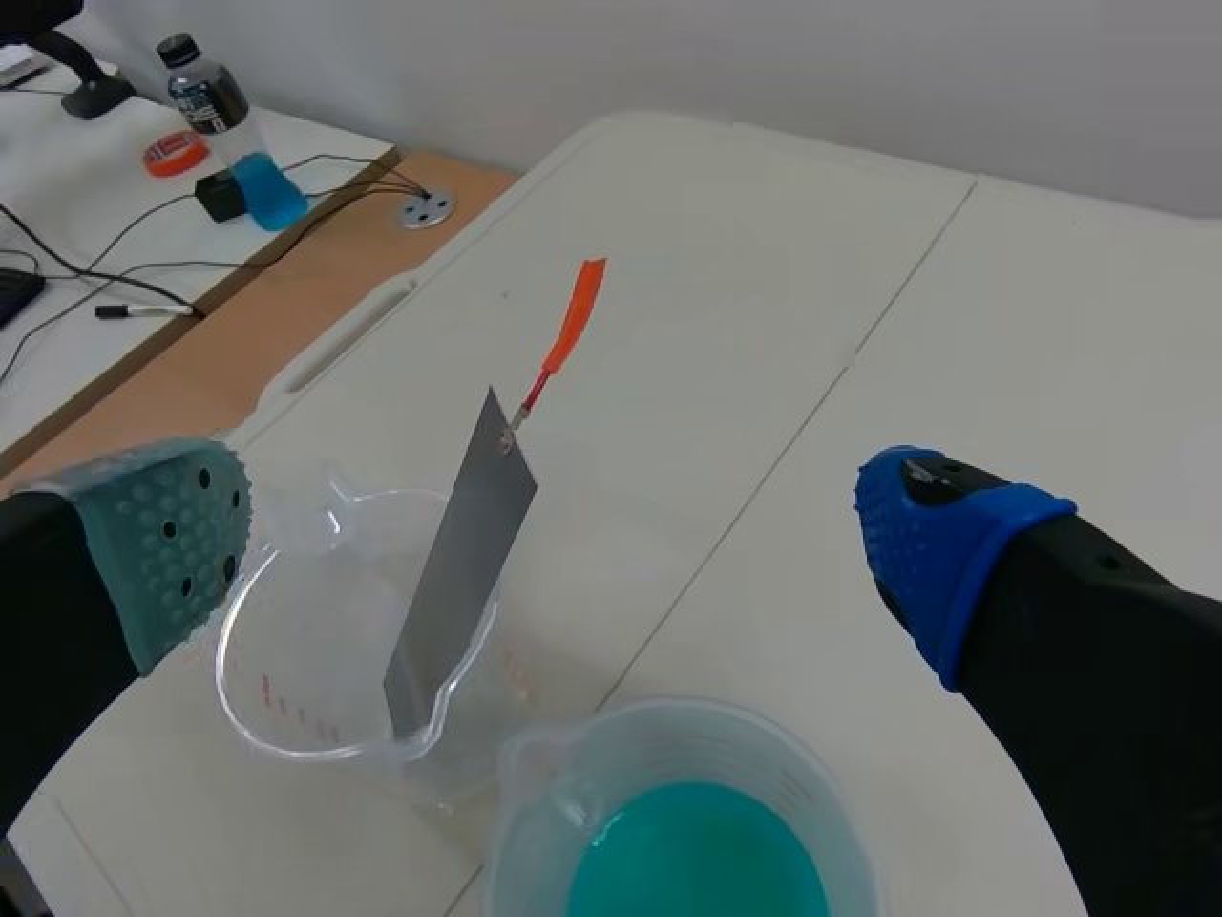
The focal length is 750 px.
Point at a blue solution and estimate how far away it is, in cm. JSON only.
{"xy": [692, 856], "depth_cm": 23.4}
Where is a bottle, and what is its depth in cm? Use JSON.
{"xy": [201, 86], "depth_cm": 78.9}
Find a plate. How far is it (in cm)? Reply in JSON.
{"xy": [461, 558], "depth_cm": 23.2}
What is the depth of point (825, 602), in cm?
30.1
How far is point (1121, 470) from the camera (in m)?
0.307
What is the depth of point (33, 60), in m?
1.399
